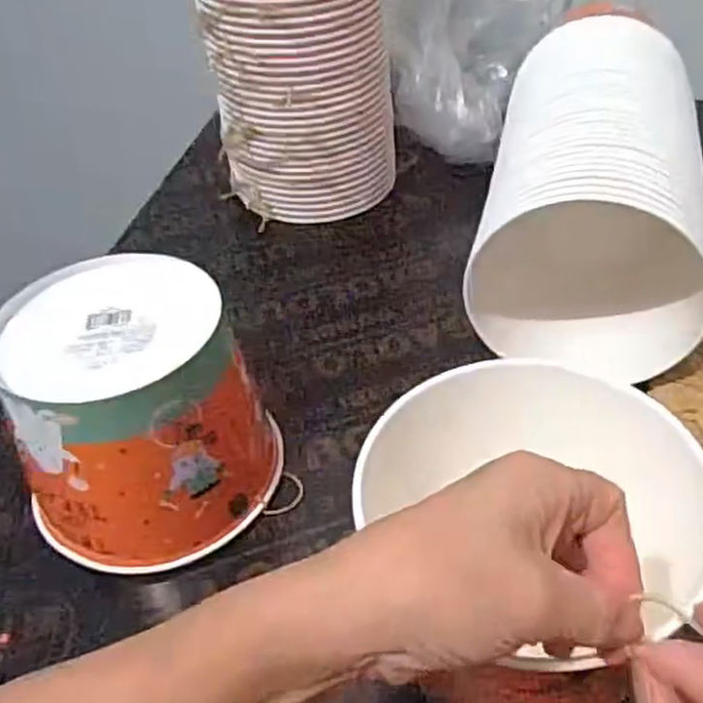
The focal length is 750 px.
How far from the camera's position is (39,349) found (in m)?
0.430

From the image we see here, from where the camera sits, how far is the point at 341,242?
71.0cm

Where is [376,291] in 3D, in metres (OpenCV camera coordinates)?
(0.022, -0.052, 0.646)

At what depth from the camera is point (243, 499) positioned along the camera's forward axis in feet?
1.549

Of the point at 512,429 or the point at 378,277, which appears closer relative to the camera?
the point at 512,429

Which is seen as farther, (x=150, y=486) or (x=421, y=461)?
(x=150, y=486)

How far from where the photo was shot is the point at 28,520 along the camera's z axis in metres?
0.495

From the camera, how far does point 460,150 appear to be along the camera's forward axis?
0.712m

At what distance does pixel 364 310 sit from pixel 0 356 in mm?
292

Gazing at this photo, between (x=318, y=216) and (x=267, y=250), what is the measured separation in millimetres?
64

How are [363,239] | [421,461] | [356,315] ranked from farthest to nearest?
[363,239], [356,315], [421,461]

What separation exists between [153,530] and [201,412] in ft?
0.266

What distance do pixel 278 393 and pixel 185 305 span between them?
0.127 metres

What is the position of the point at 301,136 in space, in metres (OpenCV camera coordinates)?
(-0.044, -0.189, 0.663)

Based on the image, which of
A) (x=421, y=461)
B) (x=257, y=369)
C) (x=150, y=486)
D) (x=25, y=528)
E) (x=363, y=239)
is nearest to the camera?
(x=421, y=461)

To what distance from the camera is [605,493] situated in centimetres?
26.5

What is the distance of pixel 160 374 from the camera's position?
0.404 m

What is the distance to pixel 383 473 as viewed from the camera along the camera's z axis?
1.126 ft

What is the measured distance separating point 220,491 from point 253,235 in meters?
0.338

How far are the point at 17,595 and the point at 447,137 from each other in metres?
0.519

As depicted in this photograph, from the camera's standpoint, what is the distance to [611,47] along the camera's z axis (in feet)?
1.987

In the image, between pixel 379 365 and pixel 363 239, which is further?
pixel 363 239

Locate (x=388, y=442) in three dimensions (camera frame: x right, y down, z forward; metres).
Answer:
(0.018, 0.044, 0.354)
